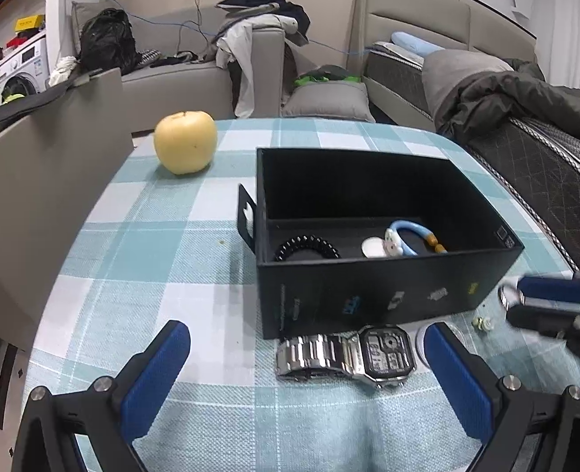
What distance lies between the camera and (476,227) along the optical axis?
184 millimetres

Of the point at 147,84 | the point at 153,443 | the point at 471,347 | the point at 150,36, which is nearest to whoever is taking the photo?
the point at 153,443

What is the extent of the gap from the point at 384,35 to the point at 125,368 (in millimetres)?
2026

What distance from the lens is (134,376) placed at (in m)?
0.067

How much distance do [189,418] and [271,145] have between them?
1.117ft

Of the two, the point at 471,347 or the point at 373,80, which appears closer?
the point at 471,347

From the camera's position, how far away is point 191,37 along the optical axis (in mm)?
1300

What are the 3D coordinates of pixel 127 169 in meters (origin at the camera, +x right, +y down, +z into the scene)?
(-0.224, -0.093, 0.323)

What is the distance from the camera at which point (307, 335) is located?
0.167 m

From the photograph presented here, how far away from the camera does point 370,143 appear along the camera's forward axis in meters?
0.404

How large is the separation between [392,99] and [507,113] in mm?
785

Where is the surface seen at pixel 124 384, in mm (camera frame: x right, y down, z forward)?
(-51, 44, 62)

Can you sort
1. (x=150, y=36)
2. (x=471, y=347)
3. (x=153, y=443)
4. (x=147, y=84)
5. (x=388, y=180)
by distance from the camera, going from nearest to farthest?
(x=153, y=443)
(x=471, y=347)
(x=388, y=180)
(x=147, y=84)
(x=150, y=36)

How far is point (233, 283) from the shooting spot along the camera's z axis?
19.8 centimetres

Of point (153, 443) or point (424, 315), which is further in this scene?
point (424, 315)

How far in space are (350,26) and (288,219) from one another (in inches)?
76.18

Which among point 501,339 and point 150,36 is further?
point 150,36

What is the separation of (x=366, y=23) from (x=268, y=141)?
1672 millimetres

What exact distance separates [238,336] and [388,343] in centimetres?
9.5

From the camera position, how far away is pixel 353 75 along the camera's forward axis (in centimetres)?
148.9

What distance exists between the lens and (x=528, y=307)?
0.347 ft

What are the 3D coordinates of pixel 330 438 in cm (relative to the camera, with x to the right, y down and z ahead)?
(2.1, 11.2, 12.0)

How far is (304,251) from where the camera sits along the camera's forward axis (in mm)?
222
